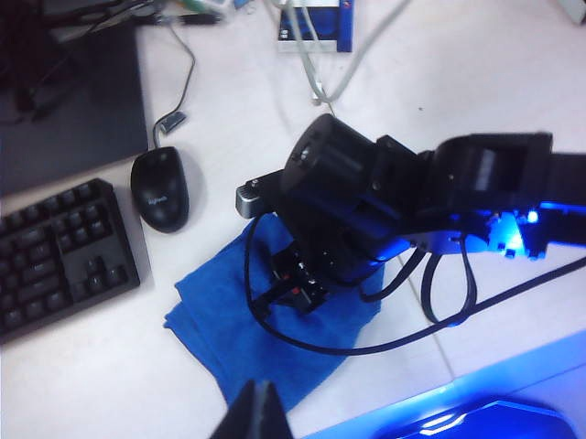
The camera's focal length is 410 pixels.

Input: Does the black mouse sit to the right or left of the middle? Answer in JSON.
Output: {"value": "left"}
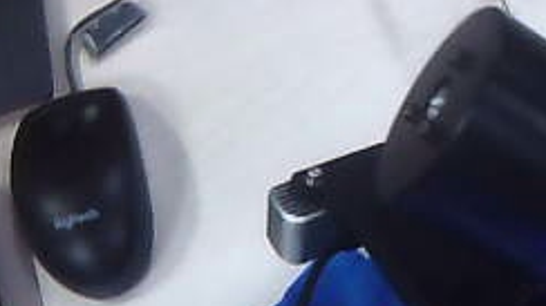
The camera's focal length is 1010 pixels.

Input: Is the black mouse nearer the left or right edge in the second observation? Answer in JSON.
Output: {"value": "left"}
